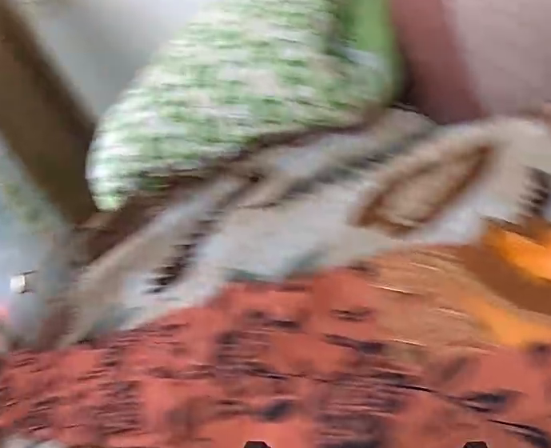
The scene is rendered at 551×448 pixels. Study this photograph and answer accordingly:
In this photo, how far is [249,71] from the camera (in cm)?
59.1

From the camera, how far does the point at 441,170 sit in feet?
1.544

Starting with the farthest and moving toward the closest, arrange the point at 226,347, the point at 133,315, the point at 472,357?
1. the point at 133,315
2. the point at 226,347
3. the point at 472,357

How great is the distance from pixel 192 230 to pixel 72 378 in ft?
0.752

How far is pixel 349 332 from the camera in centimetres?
33.9

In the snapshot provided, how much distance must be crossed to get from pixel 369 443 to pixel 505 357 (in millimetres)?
93

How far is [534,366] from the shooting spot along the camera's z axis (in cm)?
23.1

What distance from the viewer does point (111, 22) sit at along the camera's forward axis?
43.00 inches

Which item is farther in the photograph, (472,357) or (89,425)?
(89,425)

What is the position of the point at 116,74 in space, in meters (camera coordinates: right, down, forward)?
(-0.417, -0.397, 1.191)

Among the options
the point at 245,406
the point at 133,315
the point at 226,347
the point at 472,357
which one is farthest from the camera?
the point at 133,315

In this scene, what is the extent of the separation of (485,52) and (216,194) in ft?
1.198

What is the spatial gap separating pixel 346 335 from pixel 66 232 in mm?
975

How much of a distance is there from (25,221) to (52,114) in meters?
0.275

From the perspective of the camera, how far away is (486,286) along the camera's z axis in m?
0.308

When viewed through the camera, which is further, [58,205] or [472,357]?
[58,205]

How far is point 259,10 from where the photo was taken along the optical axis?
2.023ft

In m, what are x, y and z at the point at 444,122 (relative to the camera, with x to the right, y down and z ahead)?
(0.205, -0.133, 0.585)

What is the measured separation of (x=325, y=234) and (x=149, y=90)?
1.334 ft

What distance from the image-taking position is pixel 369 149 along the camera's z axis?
22.08 inches

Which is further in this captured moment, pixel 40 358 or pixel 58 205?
pixel 58 205

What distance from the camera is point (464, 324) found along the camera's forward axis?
0.294 m

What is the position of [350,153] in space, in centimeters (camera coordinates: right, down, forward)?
(8.5, -8.3, 56.5)
